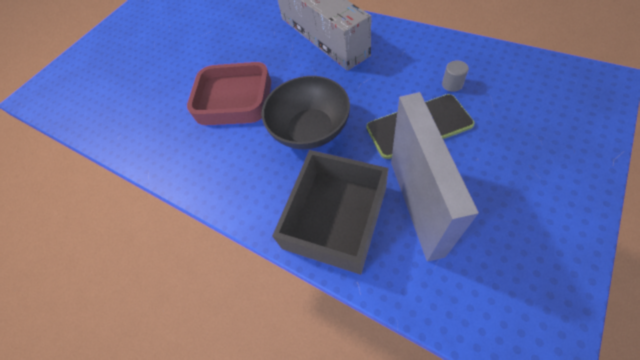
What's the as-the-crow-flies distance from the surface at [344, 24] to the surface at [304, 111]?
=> 0.15 meters.
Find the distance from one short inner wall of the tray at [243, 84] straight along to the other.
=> 0.11 meters.
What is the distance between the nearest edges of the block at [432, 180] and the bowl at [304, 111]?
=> 0.07 meters.
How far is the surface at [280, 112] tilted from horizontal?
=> 48 deg.
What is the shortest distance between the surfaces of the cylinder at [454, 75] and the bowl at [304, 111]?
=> 0.16 meters.
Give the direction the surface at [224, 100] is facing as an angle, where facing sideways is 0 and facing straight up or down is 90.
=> 90 deg.
